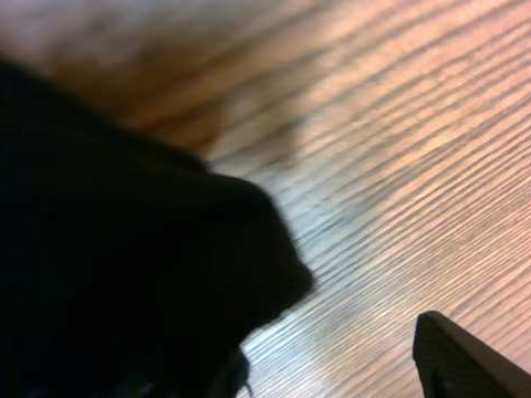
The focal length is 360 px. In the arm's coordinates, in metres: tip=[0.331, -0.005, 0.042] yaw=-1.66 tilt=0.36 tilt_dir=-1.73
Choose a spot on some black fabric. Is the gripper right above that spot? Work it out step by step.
Black fabric: pixel (124, 258)
Where the gripper would land: (259, 240)
Offset right in the image ≈ -0.045 m
Offset up in the image ≈ 0.002 m
Image right, in the arm's axes = (cos(yaw), sin(yaw)) = (cos(-1.66), sin(-1.66)) = (-0.089, -0.996)
Image up, in the arm's axes = (-sin(yaw), cos(yaw)) = (0.996, -0.089)
Move = offset right · image right + offset up · image up = -0.045 · (-0.089, -0.996) + 0.002 · (0.996, -0.089) = (0.006, 0.045) m
Goal = tip + move = (0.331, -0.005) + (0.006, 0.045) = (0.337, 0.040) m
Length of the move = √(0.006² + 0.045²) = 0.045 m
Lined up (within 0.02 m)? 0.045 ≥ 0.02, so no
